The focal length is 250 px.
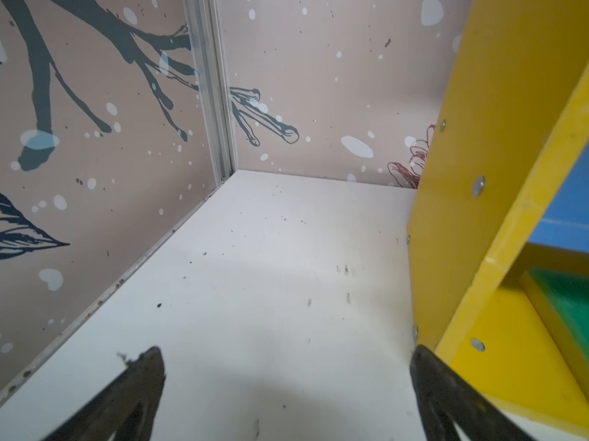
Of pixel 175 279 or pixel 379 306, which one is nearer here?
pixel 379 306

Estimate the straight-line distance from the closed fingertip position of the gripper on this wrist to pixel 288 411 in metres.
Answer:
0.115

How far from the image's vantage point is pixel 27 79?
21.5cm

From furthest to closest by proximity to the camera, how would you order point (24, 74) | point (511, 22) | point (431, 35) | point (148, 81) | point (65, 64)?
point (431, 35), point (148, 81), point (65, 64), point (24, 74), point (511, 22)

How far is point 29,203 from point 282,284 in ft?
0.849

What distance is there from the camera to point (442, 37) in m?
0.369

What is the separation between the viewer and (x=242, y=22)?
0.412 m

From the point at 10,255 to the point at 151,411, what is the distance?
25.5cm

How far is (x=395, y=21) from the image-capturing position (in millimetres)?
370

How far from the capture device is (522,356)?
200 millimetres

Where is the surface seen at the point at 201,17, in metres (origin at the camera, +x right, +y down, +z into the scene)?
(-0.154, -0.313, 0.396)

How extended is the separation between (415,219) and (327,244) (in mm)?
109

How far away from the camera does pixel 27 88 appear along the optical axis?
0.216 m

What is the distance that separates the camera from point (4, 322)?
22.2 cm

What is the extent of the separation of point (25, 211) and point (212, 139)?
314 millimetres

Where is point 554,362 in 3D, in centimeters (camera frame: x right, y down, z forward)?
(19.5, 10.0, 19.6)

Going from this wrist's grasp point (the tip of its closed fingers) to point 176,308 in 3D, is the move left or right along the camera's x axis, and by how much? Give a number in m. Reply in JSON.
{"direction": "left", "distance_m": 0.114}

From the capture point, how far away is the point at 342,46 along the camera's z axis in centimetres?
40.0

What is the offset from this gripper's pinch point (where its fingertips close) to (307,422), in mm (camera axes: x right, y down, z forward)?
(13, 81, 79)

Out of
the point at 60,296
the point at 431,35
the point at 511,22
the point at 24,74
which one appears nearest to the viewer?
the point at 511,22

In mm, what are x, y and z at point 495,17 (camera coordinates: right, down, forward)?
(133, -126, 166)

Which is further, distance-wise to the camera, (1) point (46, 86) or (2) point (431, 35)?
(2) point (431, 35)

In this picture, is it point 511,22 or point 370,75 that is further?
point 370,75

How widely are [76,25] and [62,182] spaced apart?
6.01 inches

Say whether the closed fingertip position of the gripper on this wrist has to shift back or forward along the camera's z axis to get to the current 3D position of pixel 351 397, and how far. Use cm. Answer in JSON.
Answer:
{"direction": "forward", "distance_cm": 9.2}

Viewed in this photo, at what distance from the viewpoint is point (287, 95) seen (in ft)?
1.493
